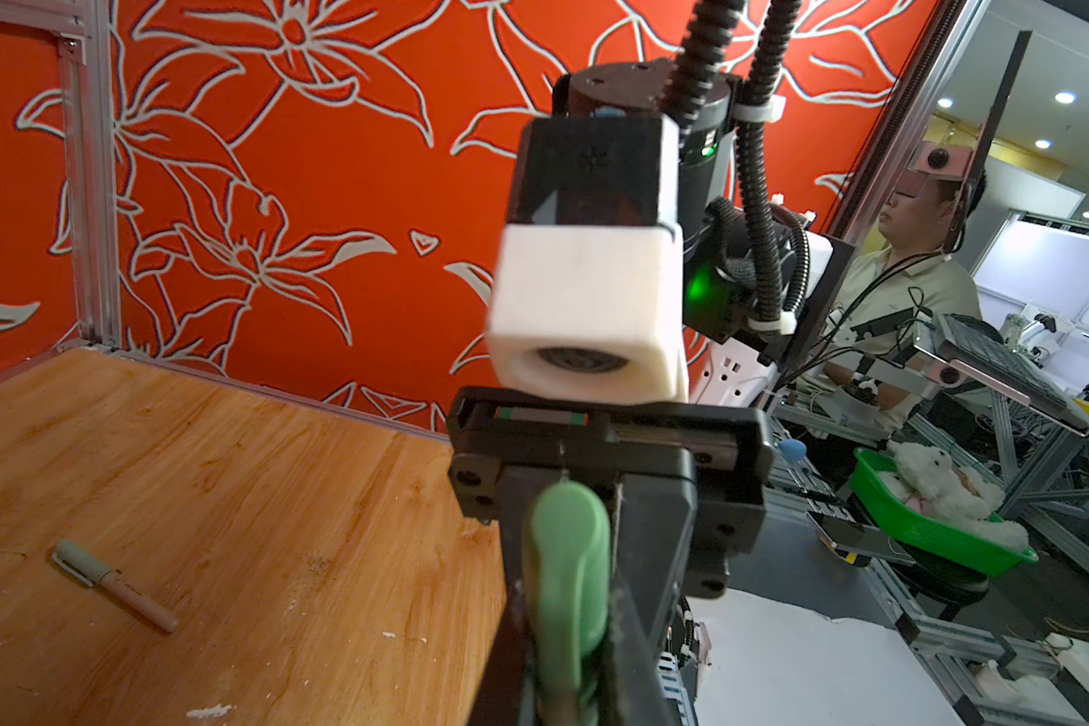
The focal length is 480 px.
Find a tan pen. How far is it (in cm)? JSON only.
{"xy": [75, 561], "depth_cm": 40.7}
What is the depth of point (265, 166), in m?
0.649
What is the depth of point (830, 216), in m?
0.679
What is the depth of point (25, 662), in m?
0.347
